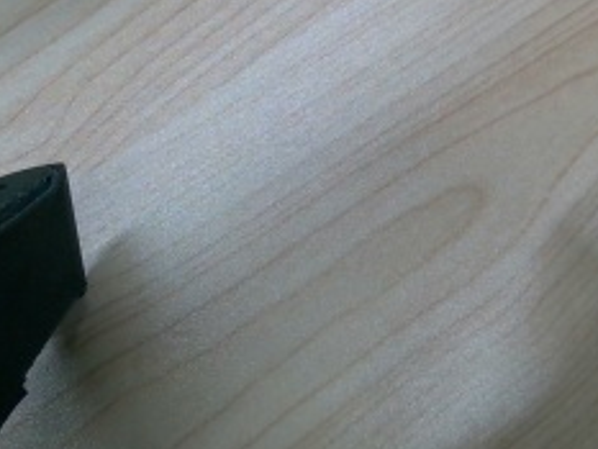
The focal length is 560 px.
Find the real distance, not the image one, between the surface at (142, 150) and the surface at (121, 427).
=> About 1.9 inches apart.
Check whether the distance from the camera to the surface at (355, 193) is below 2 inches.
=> No
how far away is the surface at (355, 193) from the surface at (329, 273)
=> approx 0.6 inches
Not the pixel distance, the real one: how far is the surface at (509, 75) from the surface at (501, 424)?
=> My estimate is 2.6 inches.
